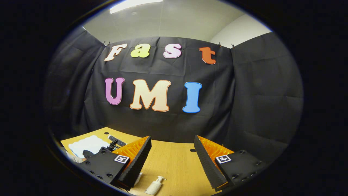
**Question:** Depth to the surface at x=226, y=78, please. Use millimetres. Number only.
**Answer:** 835

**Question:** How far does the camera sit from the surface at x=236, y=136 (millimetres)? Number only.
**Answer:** 680

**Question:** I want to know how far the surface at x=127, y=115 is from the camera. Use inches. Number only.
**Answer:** 32.7

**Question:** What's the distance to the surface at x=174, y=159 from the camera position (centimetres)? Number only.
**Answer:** 51.7

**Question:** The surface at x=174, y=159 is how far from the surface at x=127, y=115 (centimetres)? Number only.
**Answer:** 67.6

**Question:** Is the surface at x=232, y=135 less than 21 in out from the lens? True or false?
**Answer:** false

